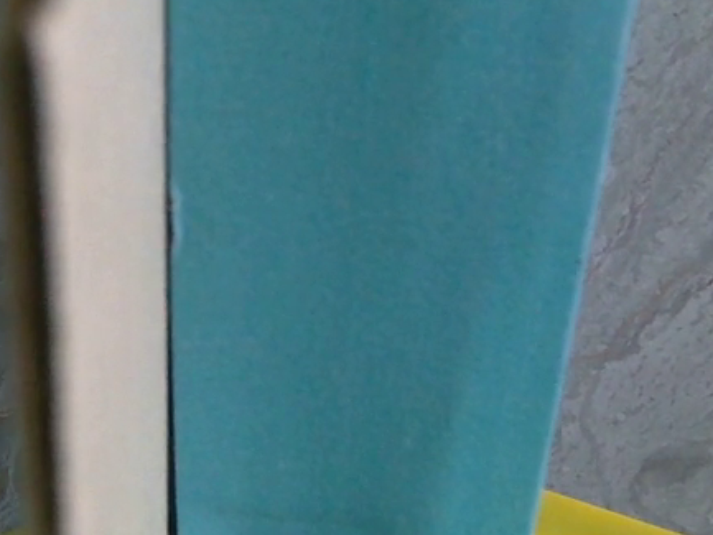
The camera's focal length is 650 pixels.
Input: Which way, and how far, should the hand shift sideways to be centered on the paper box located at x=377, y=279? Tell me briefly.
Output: From here, 0.4 cm to the right.
